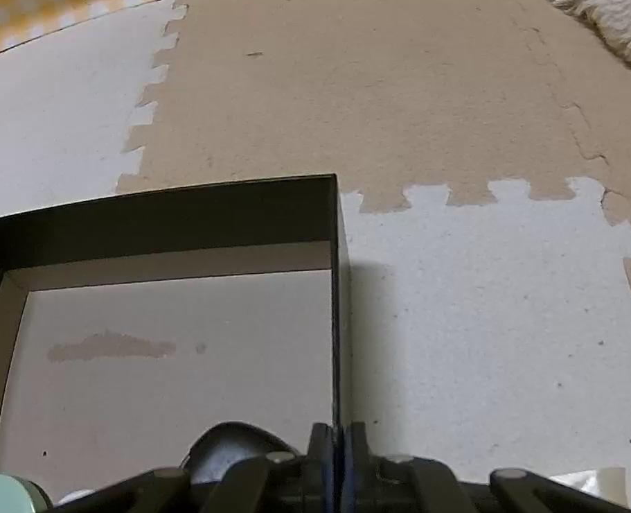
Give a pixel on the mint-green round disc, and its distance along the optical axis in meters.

(3,507), 0.190 m

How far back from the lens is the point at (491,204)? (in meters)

0.265

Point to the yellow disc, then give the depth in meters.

Not in view

